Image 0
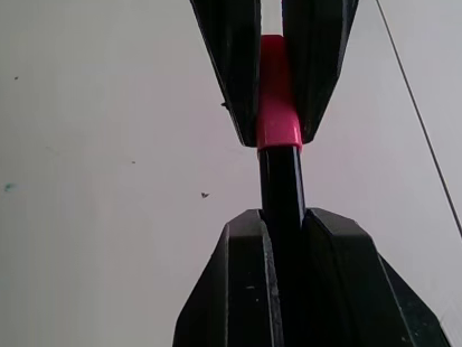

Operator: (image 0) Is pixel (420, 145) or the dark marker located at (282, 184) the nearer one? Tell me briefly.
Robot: Going with the dark marker located at (282, 184).
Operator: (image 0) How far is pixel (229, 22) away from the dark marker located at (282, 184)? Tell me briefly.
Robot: ~0.03 metres
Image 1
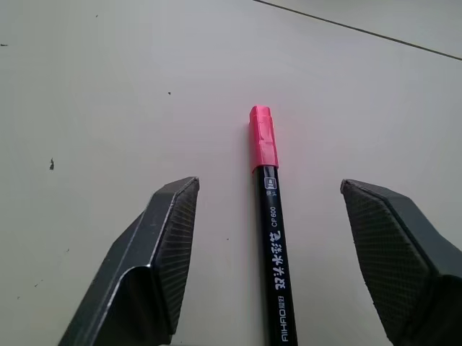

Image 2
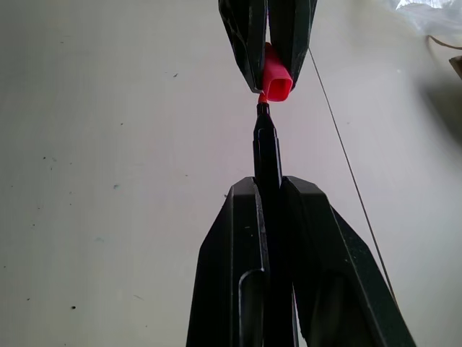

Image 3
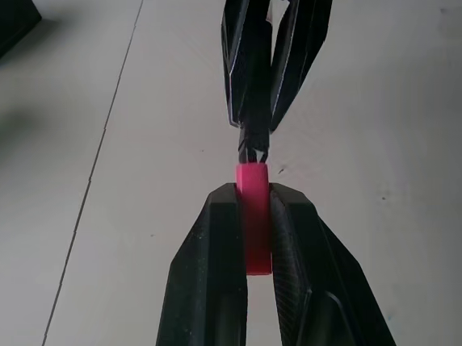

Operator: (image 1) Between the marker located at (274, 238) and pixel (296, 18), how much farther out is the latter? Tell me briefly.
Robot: My estimate is 0.10 metres.
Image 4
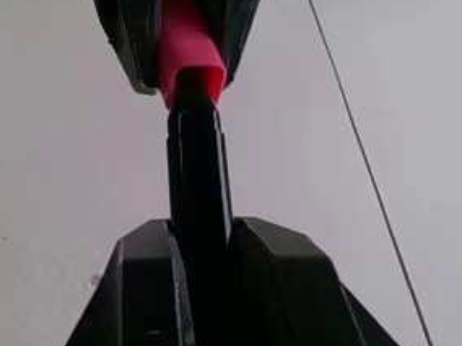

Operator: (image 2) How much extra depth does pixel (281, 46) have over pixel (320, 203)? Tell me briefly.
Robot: Estimated 0.04 metres.
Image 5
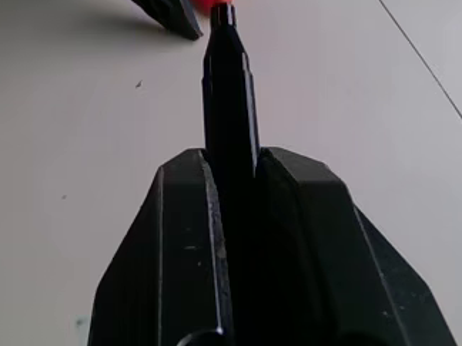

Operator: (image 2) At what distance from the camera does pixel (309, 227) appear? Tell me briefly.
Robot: Pixel (309, 227) sits about 0.06 metres away.
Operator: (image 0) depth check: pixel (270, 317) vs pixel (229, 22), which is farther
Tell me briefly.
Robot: Pixel (229, 22), it's more distant.
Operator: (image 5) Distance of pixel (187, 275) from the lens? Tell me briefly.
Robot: 0.06 metres, roughly.
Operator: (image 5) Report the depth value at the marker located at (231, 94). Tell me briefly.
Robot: Looks like 0.10 metres.
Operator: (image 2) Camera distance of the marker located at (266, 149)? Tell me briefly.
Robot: Maybe 0.10 metres.
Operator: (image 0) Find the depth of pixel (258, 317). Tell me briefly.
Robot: 0.06 metres.
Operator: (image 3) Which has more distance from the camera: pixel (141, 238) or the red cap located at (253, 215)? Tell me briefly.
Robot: The more distant is pixel (141, 238).
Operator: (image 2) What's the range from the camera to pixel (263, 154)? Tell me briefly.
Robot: Approximately 0.10 metres.
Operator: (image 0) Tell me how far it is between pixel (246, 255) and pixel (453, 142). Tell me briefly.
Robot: ~0.21 metres
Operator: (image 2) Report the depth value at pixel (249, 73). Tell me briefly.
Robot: About 0.11 metres from the camera.
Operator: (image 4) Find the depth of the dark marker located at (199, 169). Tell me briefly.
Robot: Estimated at 0.10 metres.
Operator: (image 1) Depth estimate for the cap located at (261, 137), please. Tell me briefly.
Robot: About 0.14 metres.
